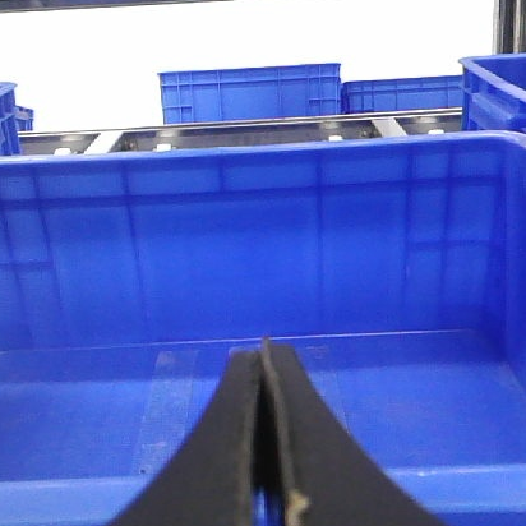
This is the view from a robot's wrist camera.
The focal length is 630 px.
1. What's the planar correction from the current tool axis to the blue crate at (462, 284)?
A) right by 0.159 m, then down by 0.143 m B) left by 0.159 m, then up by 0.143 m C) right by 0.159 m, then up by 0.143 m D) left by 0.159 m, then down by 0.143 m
A
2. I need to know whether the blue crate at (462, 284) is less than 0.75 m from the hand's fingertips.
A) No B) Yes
B
